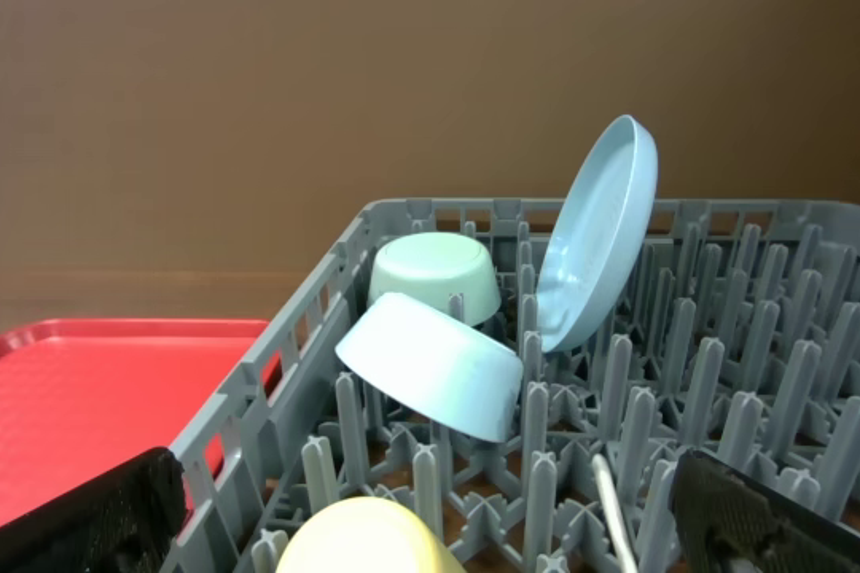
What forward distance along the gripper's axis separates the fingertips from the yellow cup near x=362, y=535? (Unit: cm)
5.2 cm.
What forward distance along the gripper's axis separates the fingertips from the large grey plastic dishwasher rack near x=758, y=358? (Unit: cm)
23.1 cm.
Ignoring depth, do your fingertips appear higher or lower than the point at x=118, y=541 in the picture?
Higher.
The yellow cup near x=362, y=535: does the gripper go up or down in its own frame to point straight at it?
Down.
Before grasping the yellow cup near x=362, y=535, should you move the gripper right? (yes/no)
No.
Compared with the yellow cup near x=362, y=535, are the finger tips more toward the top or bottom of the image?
Top.
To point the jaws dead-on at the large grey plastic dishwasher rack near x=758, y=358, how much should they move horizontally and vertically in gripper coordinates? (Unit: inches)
Right by 9.0 in / down by 4.8 in.
